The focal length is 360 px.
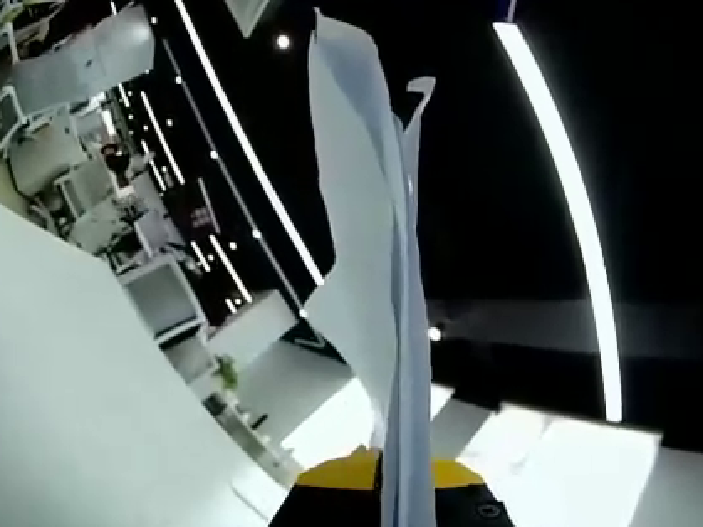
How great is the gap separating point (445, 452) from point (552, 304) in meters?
1.773

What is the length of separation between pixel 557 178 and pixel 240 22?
3.034 m

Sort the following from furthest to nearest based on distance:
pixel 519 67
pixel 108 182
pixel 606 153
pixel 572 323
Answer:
pixel 108 182
pixel 572 323
pixel 606 153
pixel 519 67

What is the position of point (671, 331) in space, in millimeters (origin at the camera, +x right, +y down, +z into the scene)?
(2293, 451, 1723)

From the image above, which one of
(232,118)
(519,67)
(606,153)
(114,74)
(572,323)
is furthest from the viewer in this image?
(114,74)

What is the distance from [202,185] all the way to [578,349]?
342.4 cm

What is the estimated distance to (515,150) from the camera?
2.144m

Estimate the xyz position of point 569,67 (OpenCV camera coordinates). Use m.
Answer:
(1.250, -1.196, 1.565)

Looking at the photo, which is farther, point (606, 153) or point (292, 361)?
point (292, 361)

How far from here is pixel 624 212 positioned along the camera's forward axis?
173.1 cm

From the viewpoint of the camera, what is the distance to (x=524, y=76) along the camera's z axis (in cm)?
141.0

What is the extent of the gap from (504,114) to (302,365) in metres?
5.463

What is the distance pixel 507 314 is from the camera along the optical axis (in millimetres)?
2903

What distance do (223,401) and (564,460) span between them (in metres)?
3.174

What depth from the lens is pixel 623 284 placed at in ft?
6.351

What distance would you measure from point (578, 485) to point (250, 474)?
8.708ft

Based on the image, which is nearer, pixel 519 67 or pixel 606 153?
pixel 519 67

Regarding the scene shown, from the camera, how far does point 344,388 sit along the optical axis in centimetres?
498.0

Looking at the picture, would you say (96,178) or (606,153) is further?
(96,178)

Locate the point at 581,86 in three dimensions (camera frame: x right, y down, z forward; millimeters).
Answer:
(1321, -1085, 1572)

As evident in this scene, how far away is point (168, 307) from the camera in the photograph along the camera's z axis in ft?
5.162

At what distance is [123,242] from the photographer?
118.68 inches

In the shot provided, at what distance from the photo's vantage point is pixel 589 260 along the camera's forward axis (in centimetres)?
163.8
